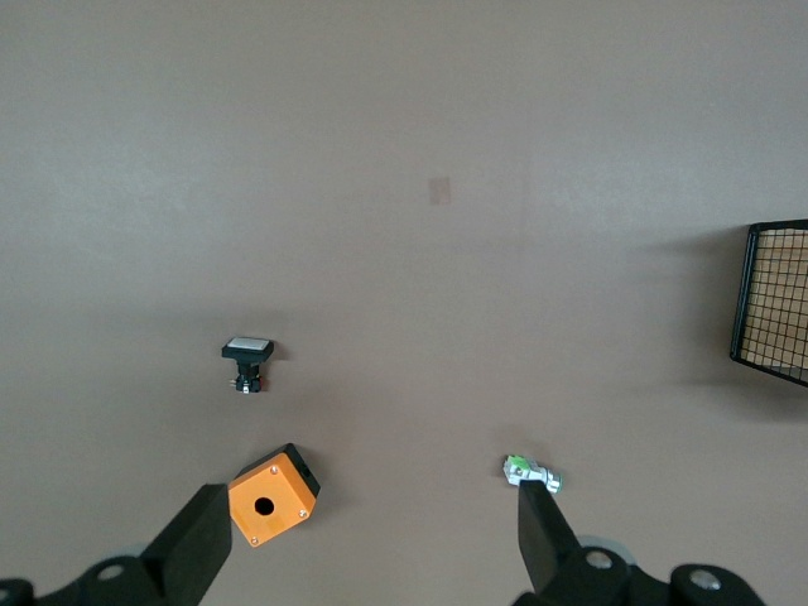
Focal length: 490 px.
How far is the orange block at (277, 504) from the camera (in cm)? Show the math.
Real span: about 8.0 cm
Edge pixels: (253, 465), (291, 527)
Span in pixels = sqrt((291 - 253)^2 + (527 - 465)^2) = 73 px
Distance = focal length * real span / span in pixels = 490 * 8.0 / 73 = 53.7 cm
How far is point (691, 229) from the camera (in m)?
0.543
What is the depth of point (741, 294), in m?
0.548
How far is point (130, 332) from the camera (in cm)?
57.7
